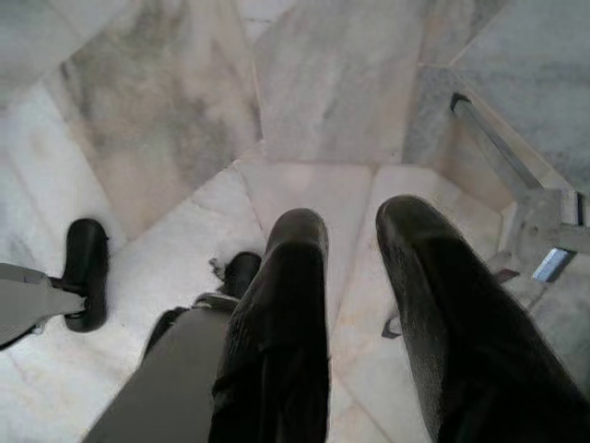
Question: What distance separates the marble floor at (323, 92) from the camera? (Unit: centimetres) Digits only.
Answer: 63.5

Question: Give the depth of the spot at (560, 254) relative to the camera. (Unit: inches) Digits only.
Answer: 12.2

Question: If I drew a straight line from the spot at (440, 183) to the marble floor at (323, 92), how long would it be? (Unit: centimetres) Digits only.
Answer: 25.7

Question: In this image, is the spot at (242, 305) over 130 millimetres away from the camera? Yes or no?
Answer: no

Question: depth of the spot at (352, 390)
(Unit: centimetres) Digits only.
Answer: 67.9

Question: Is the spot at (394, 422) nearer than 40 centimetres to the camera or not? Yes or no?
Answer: no

